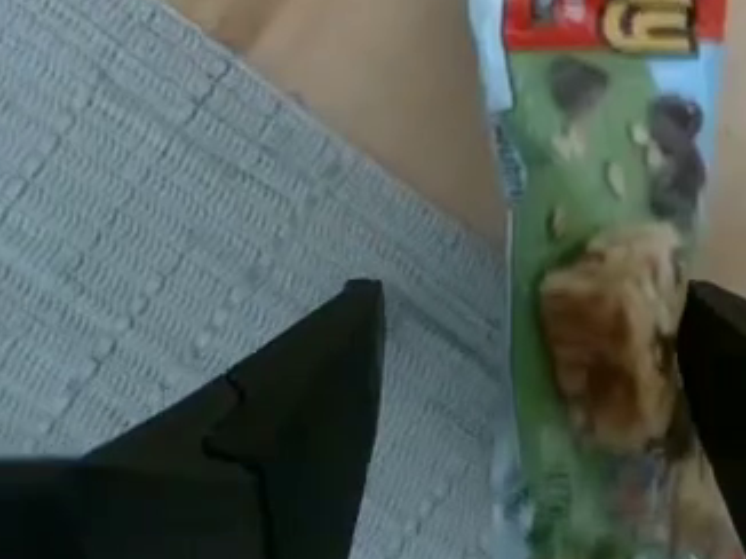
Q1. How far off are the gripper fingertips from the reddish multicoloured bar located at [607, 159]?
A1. ~27 mm.

